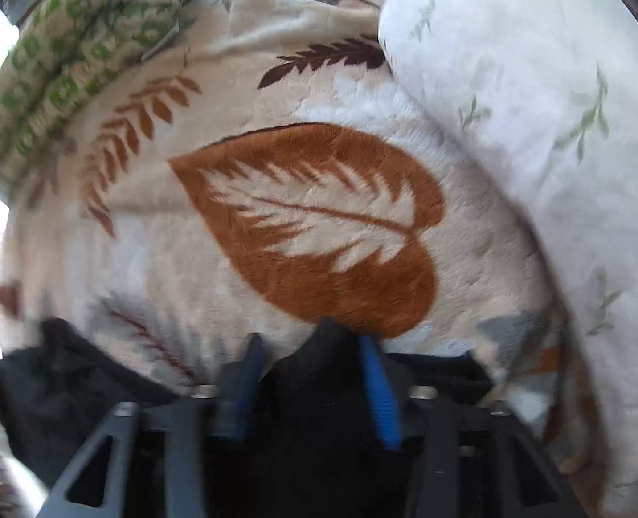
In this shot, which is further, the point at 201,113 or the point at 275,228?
the point at 201,113

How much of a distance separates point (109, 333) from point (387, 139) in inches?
8.29

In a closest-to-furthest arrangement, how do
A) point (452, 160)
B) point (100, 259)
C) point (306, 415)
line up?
point (306, 415) < point (452, 160) < point (100, 259)

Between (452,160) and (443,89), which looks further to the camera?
(452,160)

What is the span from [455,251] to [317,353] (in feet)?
0.264

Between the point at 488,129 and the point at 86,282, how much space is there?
25.3 centimetres

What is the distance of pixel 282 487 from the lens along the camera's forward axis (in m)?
0.083

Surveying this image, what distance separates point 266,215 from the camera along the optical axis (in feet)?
0.453

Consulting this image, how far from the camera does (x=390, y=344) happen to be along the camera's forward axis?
116 mm

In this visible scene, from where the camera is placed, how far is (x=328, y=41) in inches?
6.05

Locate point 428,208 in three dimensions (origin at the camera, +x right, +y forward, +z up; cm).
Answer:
(5.4, 12.7, 2.5)

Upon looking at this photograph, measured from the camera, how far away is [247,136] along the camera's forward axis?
0.498 feet

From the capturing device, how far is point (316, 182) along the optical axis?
0.454 ft

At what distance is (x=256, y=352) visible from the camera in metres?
0.108

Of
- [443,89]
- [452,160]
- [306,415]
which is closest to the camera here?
[443,89]

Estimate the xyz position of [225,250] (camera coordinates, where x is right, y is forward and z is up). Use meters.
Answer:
(-0.048, 0.137, 0.005)

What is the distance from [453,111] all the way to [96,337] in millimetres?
243

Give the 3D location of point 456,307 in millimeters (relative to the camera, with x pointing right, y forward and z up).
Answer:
(65, 116, -22)

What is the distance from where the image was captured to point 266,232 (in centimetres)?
13.6

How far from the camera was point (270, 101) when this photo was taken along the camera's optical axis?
0.157 m

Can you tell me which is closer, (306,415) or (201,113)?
(306,415)

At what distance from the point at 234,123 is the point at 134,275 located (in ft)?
0.380

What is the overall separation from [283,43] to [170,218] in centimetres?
15.5
